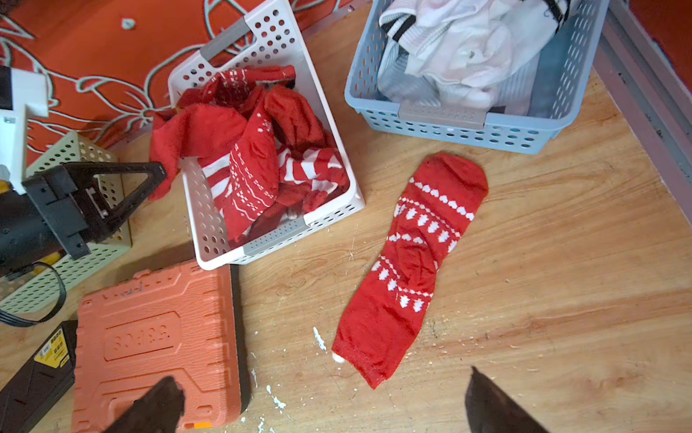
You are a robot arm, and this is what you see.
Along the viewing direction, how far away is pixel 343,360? I'd say 0.353m.
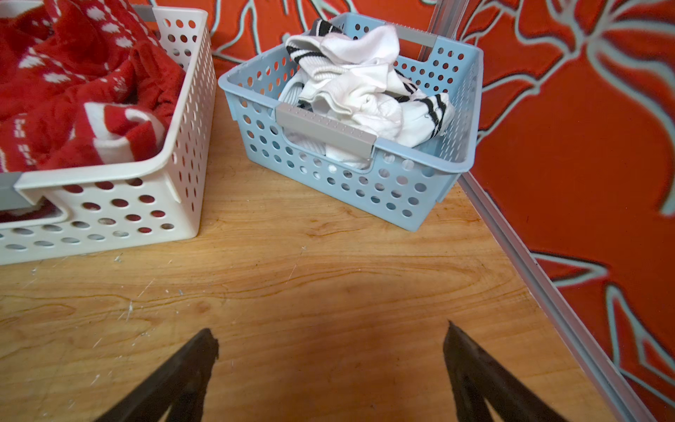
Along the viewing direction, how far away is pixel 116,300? I'd say 0.163m.
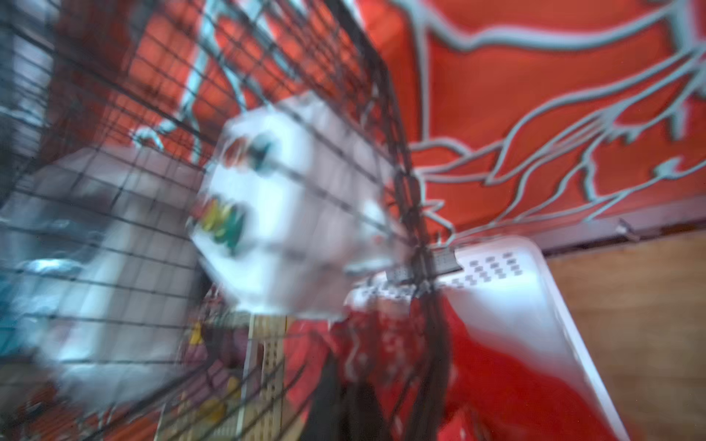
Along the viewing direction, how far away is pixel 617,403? I'd say 0.199m.
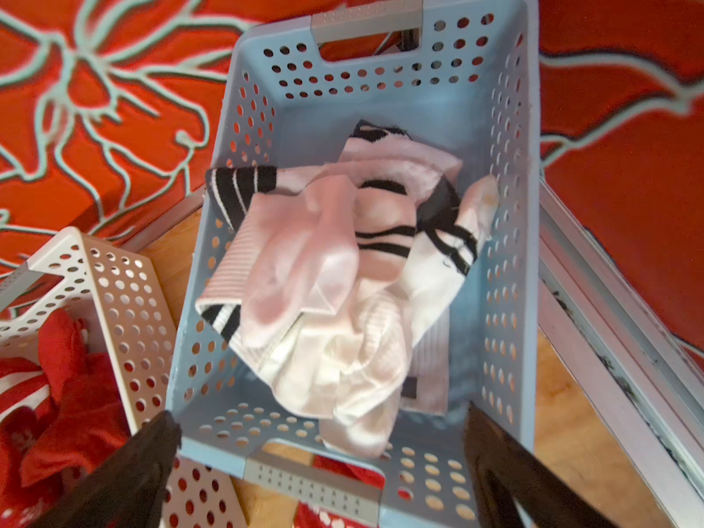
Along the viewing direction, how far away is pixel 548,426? I'd say 0.222m.
